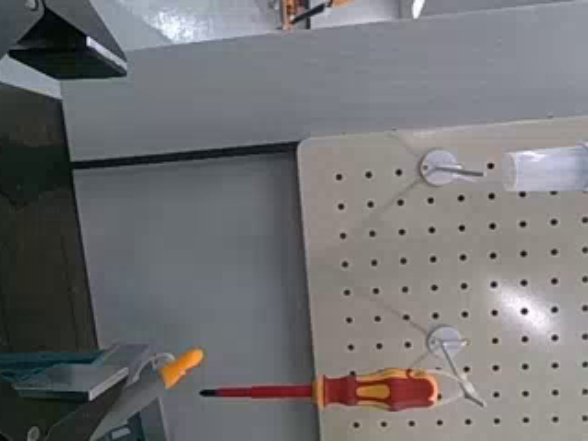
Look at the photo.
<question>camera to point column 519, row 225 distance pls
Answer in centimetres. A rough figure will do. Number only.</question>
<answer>37</answer>
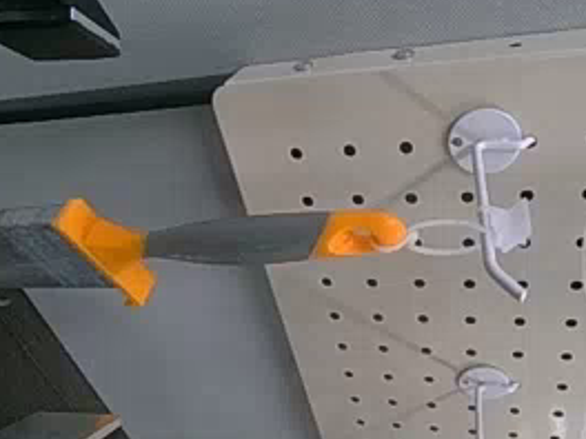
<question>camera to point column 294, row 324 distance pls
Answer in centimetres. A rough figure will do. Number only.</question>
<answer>33</answer>
